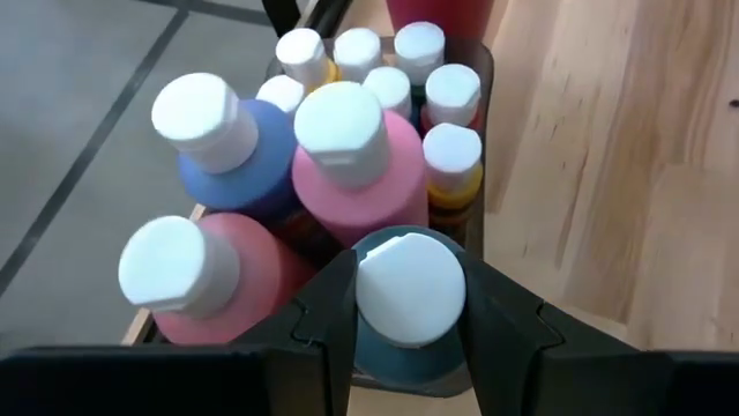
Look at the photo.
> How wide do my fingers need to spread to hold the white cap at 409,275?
25 mm, roughly.
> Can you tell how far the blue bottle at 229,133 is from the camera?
I'd say 118 mm.
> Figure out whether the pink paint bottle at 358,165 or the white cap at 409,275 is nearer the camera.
Going with the white cap.
